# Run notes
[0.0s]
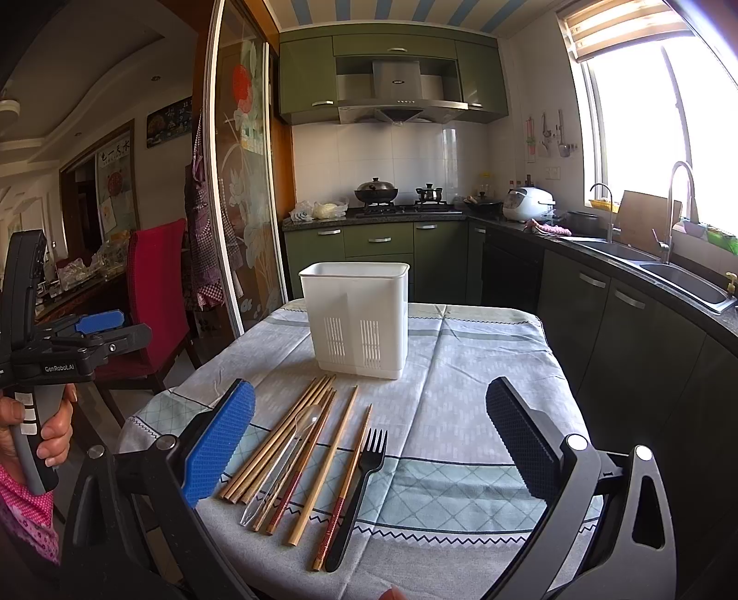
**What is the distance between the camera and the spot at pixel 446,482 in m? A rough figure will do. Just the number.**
0.24

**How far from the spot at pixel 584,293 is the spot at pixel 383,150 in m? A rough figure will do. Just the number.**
1.96

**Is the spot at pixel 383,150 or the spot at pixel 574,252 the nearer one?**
spot at pixel 574,252

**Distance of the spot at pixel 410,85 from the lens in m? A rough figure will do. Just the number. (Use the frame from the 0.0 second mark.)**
1.68

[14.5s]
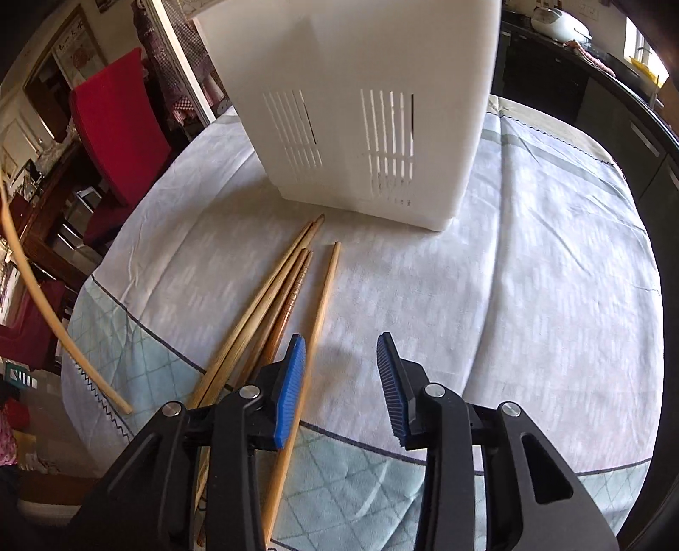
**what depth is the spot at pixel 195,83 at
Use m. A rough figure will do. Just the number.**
0.56

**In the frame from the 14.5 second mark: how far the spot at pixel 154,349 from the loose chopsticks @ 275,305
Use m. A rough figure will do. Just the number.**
0.11

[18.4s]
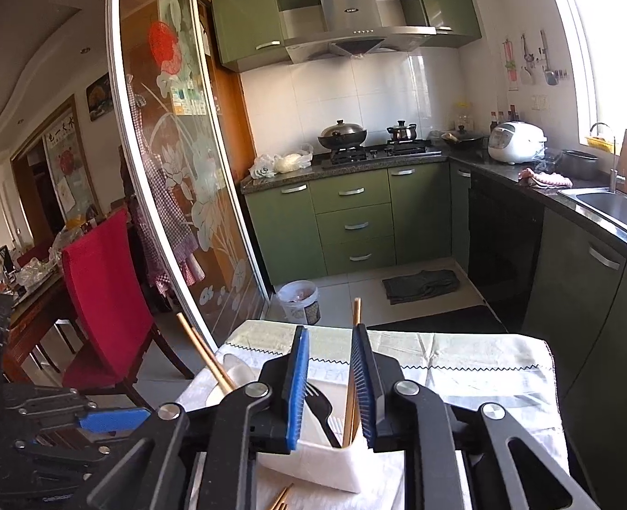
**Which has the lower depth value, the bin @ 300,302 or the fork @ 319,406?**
fork

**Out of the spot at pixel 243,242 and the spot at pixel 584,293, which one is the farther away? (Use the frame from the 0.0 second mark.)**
spot at pixel 243,242

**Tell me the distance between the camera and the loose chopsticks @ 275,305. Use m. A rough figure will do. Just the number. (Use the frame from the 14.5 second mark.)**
0.16

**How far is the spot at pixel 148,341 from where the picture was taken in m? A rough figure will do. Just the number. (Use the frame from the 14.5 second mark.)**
0.16

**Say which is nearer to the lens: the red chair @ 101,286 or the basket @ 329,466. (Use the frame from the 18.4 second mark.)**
basket

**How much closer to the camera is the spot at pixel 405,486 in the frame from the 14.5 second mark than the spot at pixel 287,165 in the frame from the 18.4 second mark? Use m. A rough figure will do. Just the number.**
1.73

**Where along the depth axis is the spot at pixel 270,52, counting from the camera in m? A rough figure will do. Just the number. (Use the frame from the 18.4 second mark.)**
1.50

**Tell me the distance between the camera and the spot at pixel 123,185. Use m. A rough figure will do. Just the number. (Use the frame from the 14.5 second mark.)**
0.68

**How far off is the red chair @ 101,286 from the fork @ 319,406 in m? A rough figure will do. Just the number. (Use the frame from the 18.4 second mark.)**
1.01

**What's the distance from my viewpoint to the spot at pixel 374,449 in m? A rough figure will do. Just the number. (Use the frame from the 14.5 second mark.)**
0.11

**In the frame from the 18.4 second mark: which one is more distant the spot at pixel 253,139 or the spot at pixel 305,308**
spot at pixel 253,139

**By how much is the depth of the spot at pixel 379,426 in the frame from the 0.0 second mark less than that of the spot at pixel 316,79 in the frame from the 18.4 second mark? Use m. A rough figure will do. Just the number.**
1.53

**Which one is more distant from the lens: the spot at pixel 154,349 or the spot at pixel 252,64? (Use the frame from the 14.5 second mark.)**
spot at pixel 154,349

